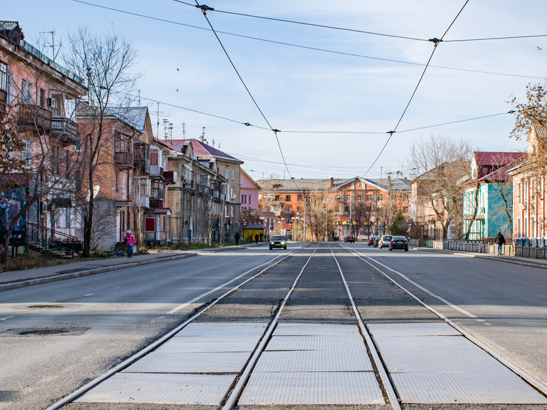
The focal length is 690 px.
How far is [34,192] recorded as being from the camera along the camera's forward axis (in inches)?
1141

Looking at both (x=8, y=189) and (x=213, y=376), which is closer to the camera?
(x=213, y=376)

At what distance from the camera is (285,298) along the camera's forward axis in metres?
16.4

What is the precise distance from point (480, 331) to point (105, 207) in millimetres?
45783

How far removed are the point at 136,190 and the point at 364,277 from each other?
130 feet

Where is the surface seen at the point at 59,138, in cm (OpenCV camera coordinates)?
(-1213, -376, 3923)

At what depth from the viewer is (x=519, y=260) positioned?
38.8 m

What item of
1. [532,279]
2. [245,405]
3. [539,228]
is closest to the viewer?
[245,405]

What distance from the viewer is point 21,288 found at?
2015cm

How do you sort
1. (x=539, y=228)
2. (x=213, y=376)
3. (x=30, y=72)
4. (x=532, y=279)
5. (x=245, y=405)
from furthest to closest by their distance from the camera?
(x=539, y=228)
(x=30, y=72)
(x=532, y=279)
(x=213, y=376)
(x=245, y=405)

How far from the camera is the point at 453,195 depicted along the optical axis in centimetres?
7034

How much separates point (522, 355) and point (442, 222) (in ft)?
218

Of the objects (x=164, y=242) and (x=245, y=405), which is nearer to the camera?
(x=245, y=405)

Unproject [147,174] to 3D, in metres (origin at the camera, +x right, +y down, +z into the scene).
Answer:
(-11.07, -2.66, 60.60)

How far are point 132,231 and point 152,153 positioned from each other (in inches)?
434

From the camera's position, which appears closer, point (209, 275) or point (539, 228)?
point (209, 275)

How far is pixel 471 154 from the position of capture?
76.8 metres

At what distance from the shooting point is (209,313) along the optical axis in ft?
43.7

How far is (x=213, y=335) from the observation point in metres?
10.5

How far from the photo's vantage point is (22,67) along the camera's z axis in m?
38.6

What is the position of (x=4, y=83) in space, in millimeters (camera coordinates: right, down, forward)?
(-13781, -6224, 35466)

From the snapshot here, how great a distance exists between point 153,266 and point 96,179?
62.4 ft

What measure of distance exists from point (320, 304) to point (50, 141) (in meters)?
27.9
